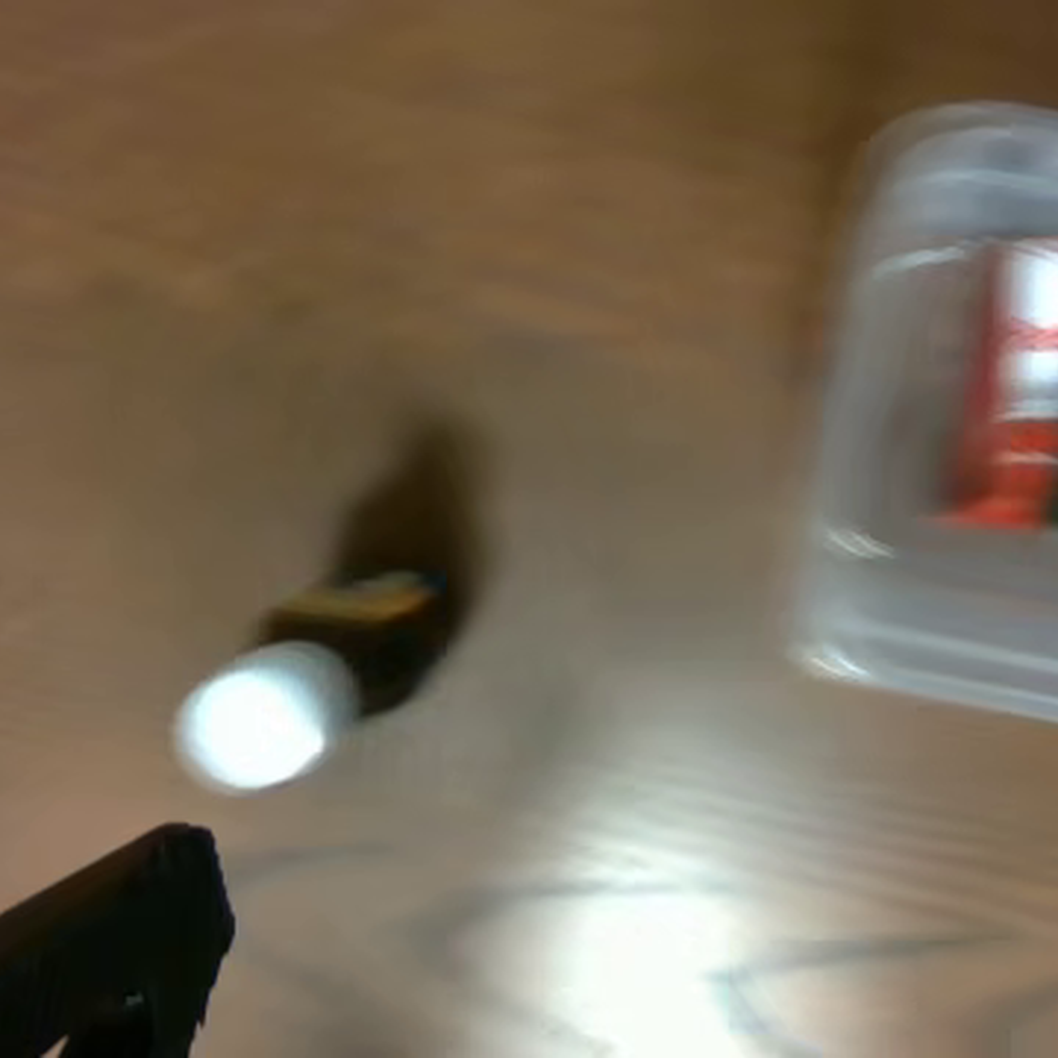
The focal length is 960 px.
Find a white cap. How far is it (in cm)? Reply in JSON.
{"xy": [271, 709], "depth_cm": 22.1}
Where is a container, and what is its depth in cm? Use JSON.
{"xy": [965, 615], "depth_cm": 32.3}
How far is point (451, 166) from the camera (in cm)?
30.9
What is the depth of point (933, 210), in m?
0.304
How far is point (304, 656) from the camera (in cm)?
23.8
